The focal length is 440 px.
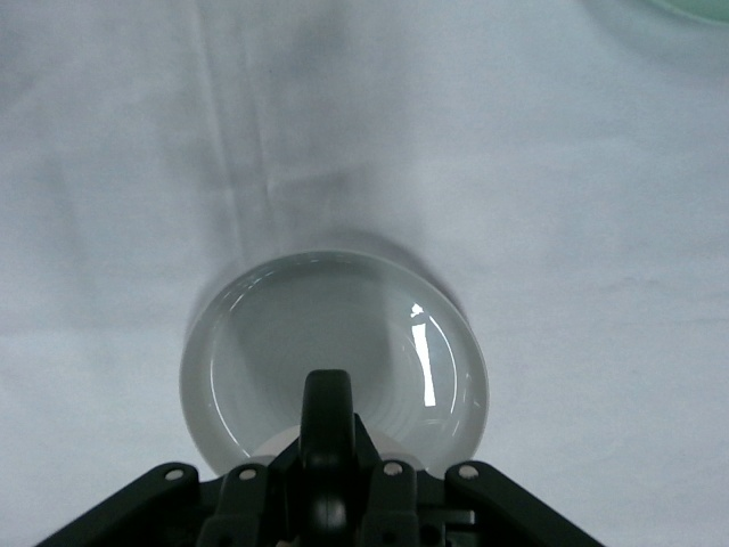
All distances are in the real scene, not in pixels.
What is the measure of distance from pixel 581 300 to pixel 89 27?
31.6cm

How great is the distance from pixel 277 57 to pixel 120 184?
0.12 metres

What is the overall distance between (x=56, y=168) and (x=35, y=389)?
0.15 m

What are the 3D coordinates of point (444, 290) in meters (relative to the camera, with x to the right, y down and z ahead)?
(0.046, 0.009, 0.262)

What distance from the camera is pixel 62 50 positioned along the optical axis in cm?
24.2

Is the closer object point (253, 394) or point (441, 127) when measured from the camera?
point (441, 127)

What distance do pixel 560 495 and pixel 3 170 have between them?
1.326ft

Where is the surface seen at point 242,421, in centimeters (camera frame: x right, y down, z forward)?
(-8.1, 9.4, 28.4)

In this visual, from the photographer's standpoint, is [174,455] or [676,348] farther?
[174,455]

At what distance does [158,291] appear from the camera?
27.2 cm

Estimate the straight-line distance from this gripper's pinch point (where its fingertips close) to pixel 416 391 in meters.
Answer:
0.12

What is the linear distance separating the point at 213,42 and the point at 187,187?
80 mm

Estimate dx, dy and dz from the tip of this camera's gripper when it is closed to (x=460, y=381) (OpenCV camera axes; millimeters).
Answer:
(68, 5, 107)

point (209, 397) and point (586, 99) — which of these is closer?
point (586, 99)

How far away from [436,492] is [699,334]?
23.7 centimetres

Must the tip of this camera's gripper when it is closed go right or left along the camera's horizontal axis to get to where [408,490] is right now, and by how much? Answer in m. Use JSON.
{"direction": "right", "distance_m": 0.020}

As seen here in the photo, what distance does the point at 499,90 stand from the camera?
0.23 m

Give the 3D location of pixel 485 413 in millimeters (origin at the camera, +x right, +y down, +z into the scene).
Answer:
(75, 87, 278)

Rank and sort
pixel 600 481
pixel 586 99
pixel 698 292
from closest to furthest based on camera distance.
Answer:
pixel 586 99 → pixel 698 292 → pixel 600 481

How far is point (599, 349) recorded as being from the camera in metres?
0.27

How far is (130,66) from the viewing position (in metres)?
0.24

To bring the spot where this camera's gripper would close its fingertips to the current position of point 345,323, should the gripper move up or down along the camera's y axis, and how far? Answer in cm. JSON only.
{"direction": "up", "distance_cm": 3.1}

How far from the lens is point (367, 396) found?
0.28 meters

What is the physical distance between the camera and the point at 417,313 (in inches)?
10.33

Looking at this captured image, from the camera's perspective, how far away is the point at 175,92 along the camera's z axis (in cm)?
24.4

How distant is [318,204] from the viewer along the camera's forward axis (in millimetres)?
254

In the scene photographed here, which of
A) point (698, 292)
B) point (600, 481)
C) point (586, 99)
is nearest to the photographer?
point (586, 99)
